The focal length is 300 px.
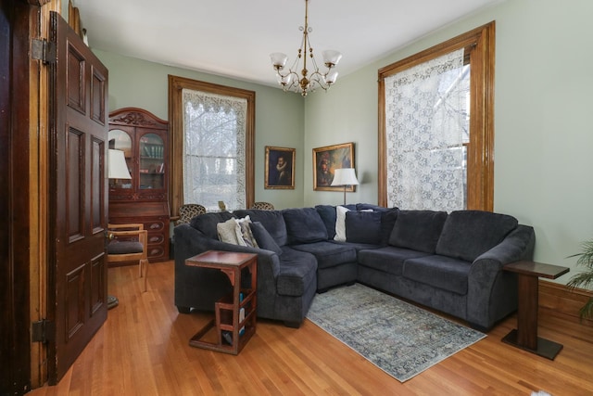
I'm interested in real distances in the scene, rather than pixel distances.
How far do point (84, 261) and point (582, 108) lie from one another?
4260mm

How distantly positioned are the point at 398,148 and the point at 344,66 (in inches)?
68.5

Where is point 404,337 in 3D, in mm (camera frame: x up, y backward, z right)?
(-1088, -2322, 845)

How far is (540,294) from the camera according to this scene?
2.94 m

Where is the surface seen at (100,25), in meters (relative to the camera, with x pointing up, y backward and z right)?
(2.16, -3.72, -2.46)

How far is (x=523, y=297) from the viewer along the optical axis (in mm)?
2219

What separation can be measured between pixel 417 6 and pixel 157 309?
13.6 feet

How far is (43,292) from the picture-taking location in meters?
1.73

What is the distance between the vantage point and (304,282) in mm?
2502

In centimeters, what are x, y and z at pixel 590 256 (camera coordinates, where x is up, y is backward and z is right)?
(-46, -235, 233)

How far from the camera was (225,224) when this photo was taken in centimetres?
282

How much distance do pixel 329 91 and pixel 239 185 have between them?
247cm

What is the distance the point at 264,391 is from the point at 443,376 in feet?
3.63

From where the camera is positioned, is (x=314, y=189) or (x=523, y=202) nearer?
(x=523, y=202)

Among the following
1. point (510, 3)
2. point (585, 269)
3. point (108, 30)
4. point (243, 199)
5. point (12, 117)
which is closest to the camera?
point (12, 117)

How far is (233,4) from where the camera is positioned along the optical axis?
3.26m

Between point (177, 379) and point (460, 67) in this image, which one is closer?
point (177, 379)

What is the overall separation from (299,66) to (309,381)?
14.9 ft

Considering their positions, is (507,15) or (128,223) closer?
(507,15)

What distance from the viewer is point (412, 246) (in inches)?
136

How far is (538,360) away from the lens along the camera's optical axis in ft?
6.65

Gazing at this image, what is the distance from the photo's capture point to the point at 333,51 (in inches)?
110

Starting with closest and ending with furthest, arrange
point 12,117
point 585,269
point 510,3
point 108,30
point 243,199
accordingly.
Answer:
point 12,117 < point 585,269 < point 510,3 < point 108,30 < point 243,199
